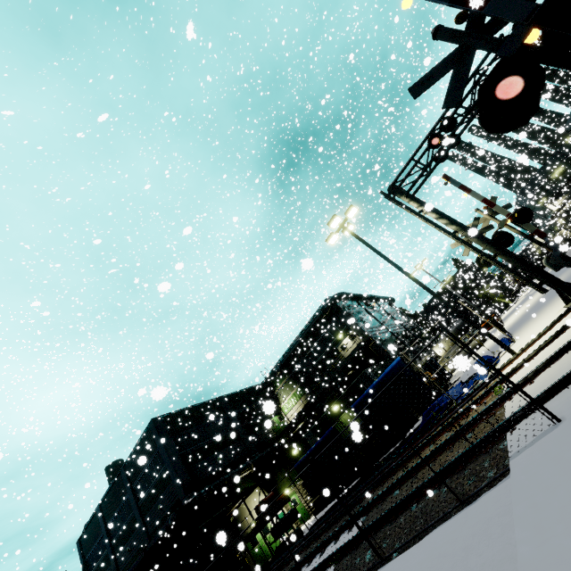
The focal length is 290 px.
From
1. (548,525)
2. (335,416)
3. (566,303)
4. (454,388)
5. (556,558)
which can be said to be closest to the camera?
(556,558)

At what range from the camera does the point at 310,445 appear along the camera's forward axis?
26.1 meters

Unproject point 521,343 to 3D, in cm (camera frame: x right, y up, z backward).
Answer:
(1019, -248, -1233)

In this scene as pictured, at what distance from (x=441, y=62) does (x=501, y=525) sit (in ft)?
22.9

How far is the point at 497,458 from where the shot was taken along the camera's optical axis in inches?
200

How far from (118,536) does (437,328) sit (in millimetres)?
66944

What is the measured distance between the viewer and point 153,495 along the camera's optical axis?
87.9ft

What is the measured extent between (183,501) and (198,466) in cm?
296

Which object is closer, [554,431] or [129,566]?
[554,431]

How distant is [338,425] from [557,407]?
22646 mm

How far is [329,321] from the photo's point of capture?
3484 cm

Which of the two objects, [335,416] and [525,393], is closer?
[525,393]

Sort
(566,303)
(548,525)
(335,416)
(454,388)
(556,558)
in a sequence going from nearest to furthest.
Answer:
(556,558) → (548,525) → (566,303) → (454,388) → (335,416)

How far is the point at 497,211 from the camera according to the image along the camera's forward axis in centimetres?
1332

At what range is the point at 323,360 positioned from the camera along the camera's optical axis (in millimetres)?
35031

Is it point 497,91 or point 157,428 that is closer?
point 497,91

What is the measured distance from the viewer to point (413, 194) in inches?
572

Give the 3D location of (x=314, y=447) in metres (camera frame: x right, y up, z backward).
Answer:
(1.70, -9.52, -16.78)

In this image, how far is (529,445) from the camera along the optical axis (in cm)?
437

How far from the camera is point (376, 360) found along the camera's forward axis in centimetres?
3125

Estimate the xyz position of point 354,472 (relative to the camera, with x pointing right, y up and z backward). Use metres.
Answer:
(5.28, -14.28, -21.81)

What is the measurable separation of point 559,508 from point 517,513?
590 mm

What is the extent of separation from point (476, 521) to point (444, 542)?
2.10ft
